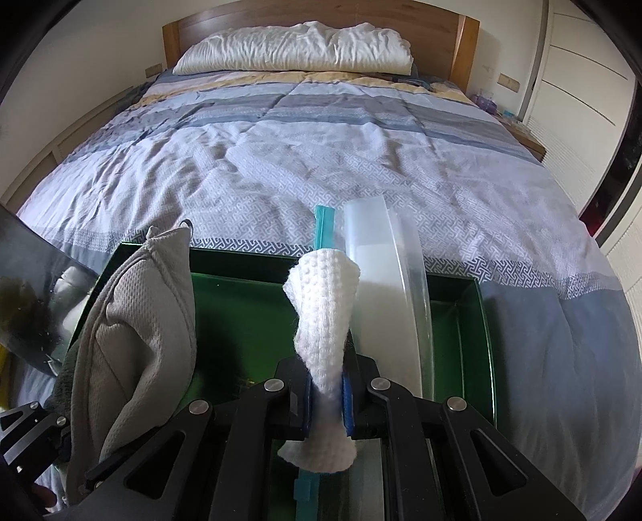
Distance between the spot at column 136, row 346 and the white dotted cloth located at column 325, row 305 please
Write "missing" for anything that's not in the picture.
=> 0.087 metres
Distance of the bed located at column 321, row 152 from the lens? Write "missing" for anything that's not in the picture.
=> 0.302 metres
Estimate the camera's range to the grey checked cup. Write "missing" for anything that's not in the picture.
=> missing
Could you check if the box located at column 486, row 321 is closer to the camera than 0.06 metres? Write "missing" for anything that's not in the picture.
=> no
